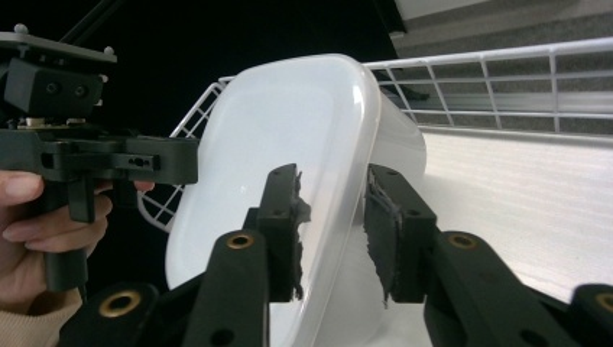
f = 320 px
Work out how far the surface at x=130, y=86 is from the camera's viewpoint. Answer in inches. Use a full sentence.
The range from the camera to the surface at x=130, y=86 is 33.9 inches.

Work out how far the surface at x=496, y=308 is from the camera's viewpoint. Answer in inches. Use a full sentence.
The range from the camera to the surface at x=496, y=308 is 2.0 inches.

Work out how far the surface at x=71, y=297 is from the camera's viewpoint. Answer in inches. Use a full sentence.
The range from the camera to the surface at x=71, y=297 is 9.6 inches.

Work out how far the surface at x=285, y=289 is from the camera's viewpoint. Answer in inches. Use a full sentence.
The range from the camera to the surface at x=285, y=289 is 3.0 inches.

